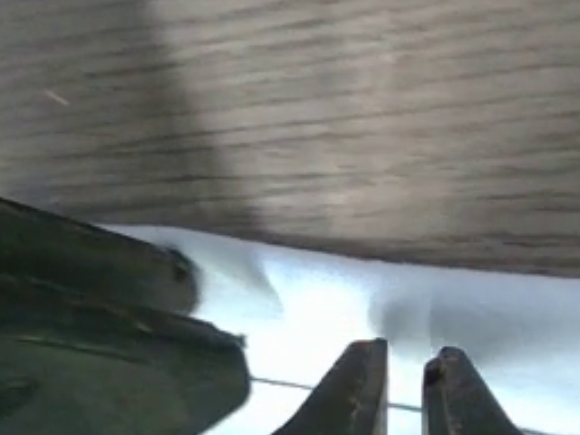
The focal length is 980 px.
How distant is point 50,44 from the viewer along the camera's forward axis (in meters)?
0.160

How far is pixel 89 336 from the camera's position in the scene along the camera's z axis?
0.429 ft

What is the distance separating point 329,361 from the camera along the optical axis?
16.3 cm

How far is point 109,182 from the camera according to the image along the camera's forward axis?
167mm

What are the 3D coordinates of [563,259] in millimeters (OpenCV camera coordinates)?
(39, 6, 138)

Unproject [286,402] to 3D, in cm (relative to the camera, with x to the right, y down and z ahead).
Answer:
(0.0, 3.2, 17.1)

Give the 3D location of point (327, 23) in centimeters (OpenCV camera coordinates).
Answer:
(0.6, -2.7, 13.8)

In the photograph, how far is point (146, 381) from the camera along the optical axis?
0.139 metres

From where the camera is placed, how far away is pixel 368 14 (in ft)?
0.441

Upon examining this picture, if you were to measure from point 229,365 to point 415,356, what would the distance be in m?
0.030

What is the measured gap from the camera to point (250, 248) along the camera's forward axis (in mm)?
160

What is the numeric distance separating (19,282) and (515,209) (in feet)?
0.221

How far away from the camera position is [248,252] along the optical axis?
0.527 feet

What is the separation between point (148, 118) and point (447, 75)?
0.050 metres

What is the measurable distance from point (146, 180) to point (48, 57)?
24mm

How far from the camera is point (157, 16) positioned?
149mm

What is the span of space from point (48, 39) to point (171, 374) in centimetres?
5.7
